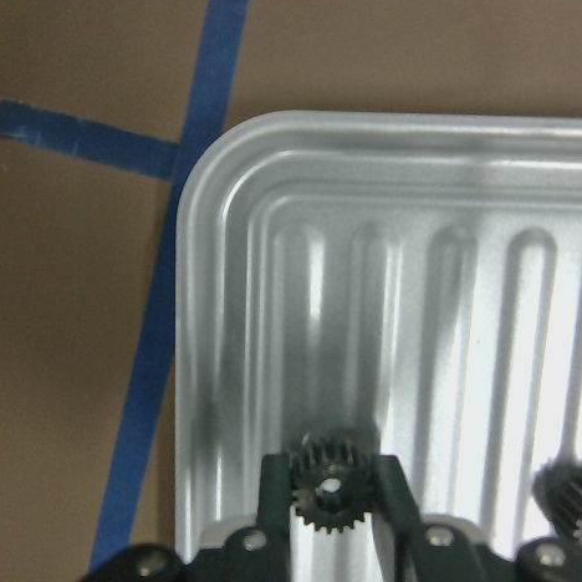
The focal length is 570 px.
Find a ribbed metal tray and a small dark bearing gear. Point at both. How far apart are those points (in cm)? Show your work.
Ribbed metal tray: pixel (449, 289), depth ≈ 15.0 cm
Small dark bearing gear: pixel (330, 473), depth ≈ 14.6 cm
Offset across the image ≈ 5.6 cm
Depth offset = 15.0 − 14.6 = 0.4 cm
Distance = √(offset across the image² + depth offset²) = √(5.6² + 0.4²) = 5.6 cm
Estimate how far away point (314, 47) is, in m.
0.142
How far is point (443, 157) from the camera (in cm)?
14.3
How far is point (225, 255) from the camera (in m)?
0.147
